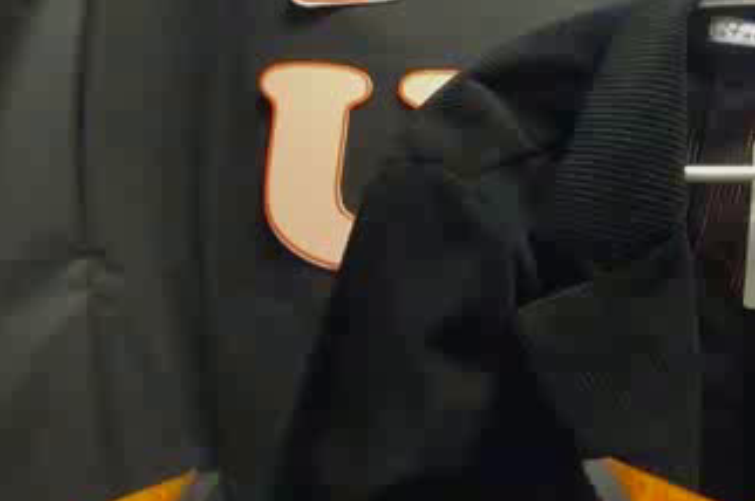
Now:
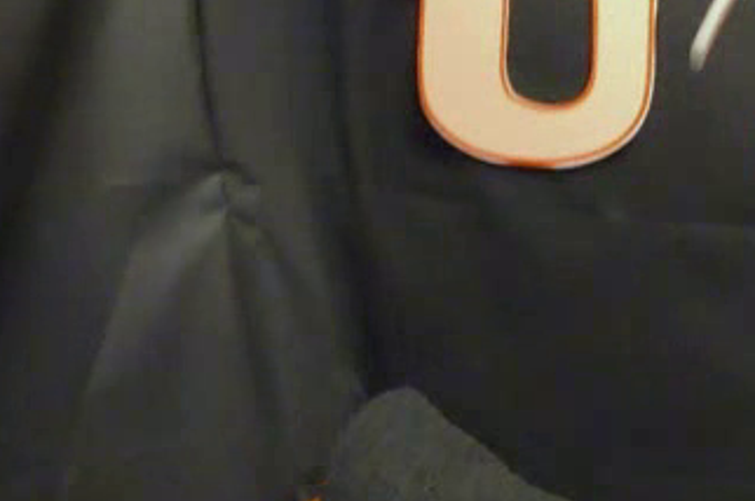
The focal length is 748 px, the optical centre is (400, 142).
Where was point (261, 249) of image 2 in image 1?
[117, 327]
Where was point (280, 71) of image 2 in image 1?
[145, 171]
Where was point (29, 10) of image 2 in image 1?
out of view
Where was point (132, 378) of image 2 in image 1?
out of view
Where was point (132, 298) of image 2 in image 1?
out of view
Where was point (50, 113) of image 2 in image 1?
out of view
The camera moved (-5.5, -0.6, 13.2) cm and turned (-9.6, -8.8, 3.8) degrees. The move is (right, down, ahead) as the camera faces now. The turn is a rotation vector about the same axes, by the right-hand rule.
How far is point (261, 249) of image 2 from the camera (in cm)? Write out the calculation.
Same point in image 1: (117, 327)
Lens distortion: too large to triangulate
Depth by eye: about 96.6 cm
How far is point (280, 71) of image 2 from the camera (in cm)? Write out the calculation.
Same point in image 1: (145, 171)
Lens distortion: too large to triangulate
Depth by eye: about 96.6 cm
